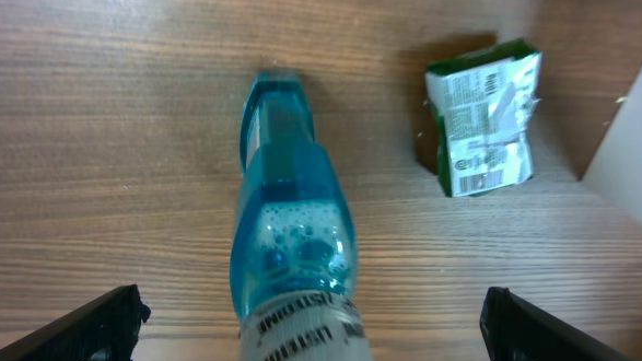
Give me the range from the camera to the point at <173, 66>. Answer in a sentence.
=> It's 0.190 m away.
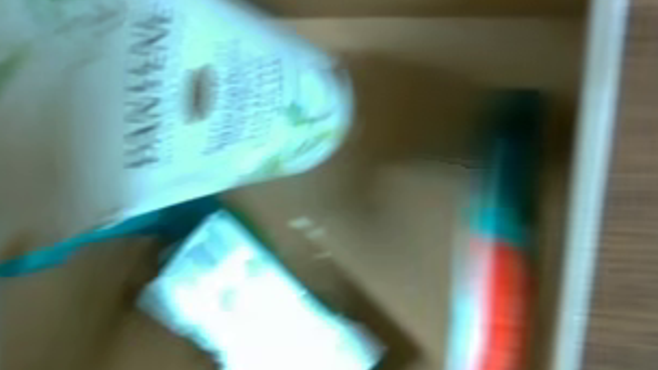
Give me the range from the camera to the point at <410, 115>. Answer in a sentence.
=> It's 0.275 m away.
